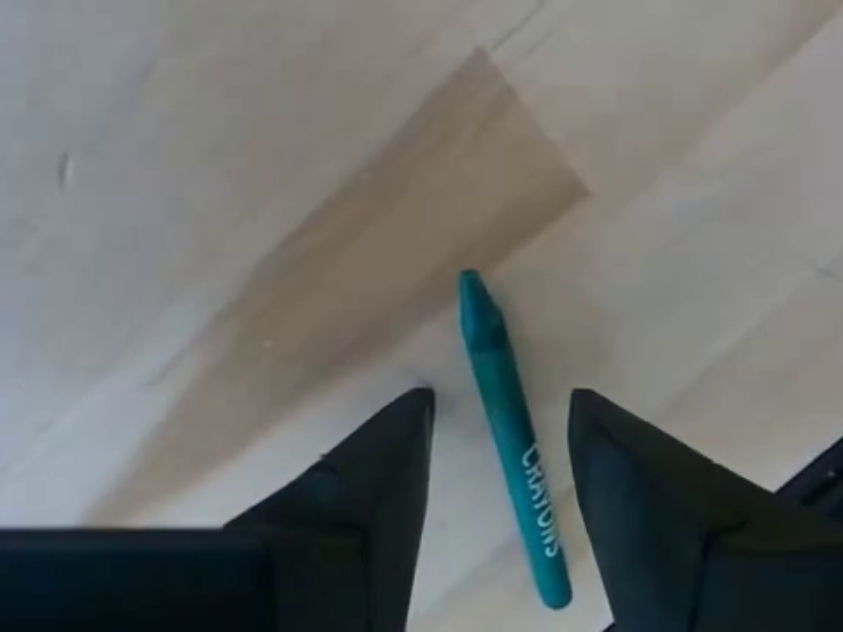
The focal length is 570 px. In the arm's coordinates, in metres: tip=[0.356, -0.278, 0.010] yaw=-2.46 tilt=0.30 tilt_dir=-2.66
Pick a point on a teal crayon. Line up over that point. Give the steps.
Teal crayon: pixel (510, 439)
Going straight down, the gripper lands at: (504, 420)
Error right in the picture ≈ 0.000 m
Error up in the picture ≈ -0.002 m
Picture right, in the arm's axes = (cos(yaw), sin(yaw)) = (cos(-2.46), sin(-2.46)) = (-0.777, -0.630)
Picture up, in the arm's axes = (-sin(yaw), cos(yaw)) = (0.630, -0.777)
Move = error right × picture right + error up × picture up = 0.000 × (-0.777, -0.630) + (-0.002) × (0.630, -0.777) = (-0.001, 0.002) m
Target = tip + move = (0.356, -0.278) + (-0.001, 0.002) = (0.355, -0.276) m
Distance to move = √((-0.001)² + 0.002²) = 0.002 m
Lined up to begin with (within 0.02 m)? 0.002 < 0.02, so yes
